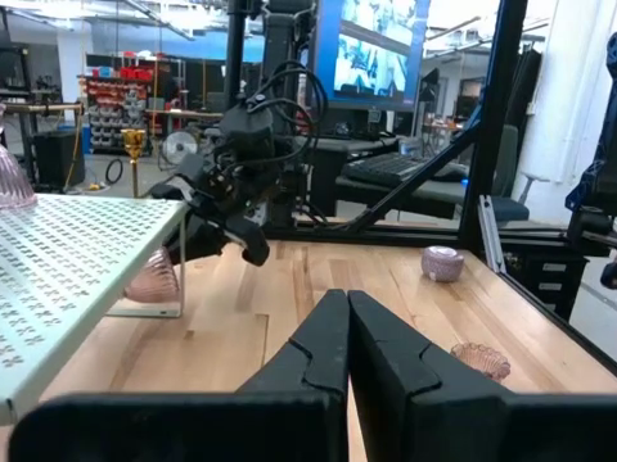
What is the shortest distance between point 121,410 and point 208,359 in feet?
1.04

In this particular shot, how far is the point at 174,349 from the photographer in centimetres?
34.0

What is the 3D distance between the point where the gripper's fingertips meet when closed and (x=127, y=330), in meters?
0.31

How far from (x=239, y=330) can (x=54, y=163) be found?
11.007ft

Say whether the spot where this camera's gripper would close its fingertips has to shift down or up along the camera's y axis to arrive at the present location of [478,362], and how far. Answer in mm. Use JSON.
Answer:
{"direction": "down", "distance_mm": 88}

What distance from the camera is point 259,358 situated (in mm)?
335

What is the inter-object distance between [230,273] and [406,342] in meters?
0.40

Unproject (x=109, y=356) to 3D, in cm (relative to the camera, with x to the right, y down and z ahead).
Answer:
(-15.9, 10.0, 33.0)

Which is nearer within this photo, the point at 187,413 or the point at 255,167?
the point at 187,413

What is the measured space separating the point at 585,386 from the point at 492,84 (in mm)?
478

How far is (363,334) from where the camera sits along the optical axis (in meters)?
0.08

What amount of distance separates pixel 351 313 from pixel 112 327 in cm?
33.4

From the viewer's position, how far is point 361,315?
0.291 feet

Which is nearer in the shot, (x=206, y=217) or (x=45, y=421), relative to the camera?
(x=45, y=421)

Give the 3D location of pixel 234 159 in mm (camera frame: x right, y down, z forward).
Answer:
(-78, -75, 442)

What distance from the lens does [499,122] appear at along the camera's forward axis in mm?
662

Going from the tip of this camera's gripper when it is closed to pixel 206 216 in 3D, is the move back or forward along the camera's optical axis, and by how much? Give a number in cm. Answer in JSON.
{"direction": "forward", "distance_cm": 31.6}

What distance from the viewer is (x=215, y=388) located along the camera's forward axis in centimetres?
30.4

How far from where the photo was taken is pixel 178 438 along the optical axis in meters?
0.04

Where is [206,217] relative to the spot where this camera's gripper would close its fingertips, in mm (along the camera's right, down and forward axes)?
(-114, -34, 315)

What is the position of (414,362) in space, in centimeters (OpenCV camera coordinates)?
(1.7, 2.1, 6.7)

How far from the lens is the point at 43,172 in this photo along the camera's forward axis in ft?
10.21

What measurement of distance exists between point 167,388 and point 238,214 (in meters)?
0.20

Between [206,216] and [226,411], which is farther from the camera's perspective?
[206,216]

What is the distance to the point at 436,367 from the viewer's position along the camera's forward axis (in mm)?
65

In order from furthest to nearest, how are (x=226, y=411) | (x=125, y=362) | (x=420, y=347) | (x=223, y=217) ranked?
1. (x=223, y=217)
2. (x=125, y=362)
3. (x=420, y=347)
4. (x=226, y=411)

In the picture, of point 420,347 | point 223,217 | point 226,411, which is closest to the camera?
point 226,411
